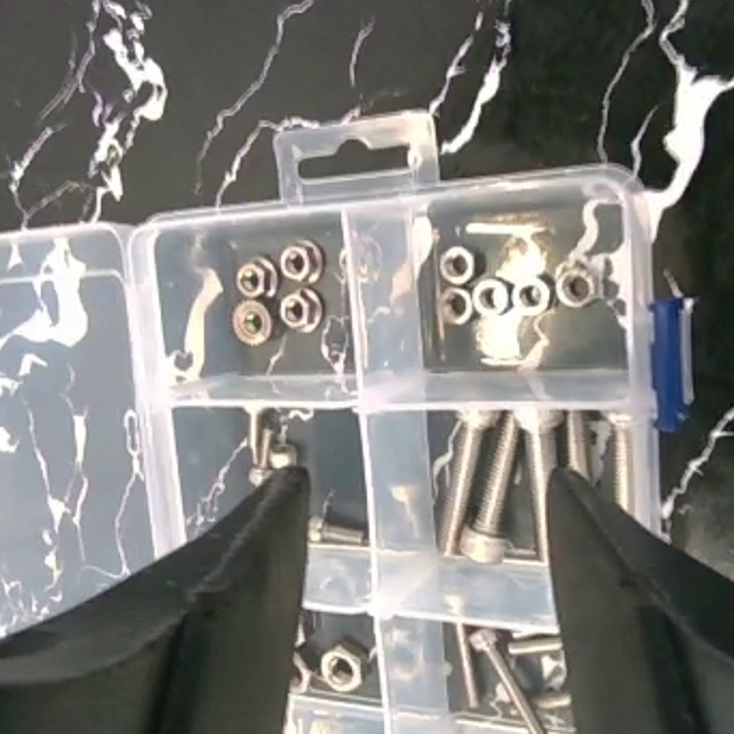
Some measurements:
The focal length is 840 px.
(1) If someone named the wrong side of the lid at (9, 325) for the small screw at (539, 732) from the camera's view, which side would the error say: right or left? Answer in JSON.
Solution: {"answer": "left"}
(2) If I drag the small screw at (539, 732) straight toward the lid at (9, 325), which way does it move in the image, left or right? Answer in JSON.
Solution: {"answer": "left"}
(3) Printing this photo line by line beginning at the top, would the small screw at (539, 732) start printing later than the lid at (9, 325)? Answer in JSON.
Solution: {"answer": "yes"}
